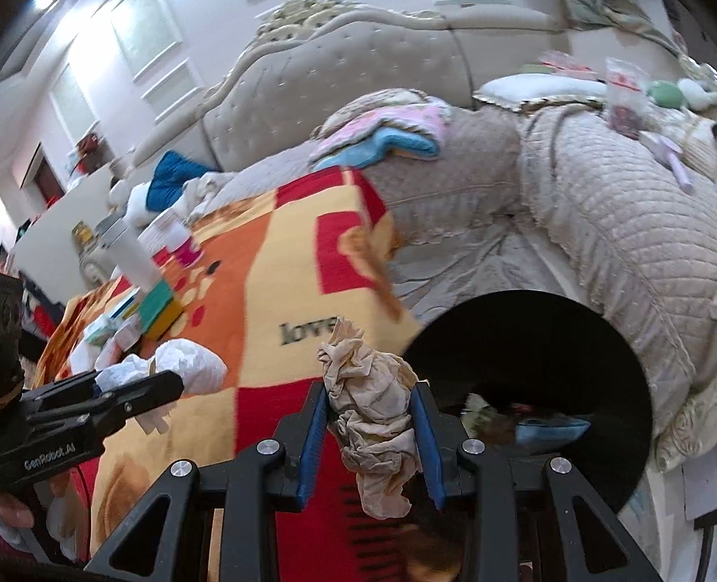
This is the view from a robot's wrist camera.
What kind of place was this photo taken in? It is a room in a home with a large tufted, quilt-covered sofa.
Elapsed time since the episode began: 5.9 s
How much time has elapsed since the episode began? 5.9 seconds have elapsed since the episode began.
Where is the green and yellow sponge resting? It is on the patterned cloth, next to some other small items.
How far away does the black bin located at 529,321 sit from the point where this was shot, in m? 0.22 m.
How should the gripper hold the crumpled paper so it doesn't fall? Keep a gentle, steady grip.
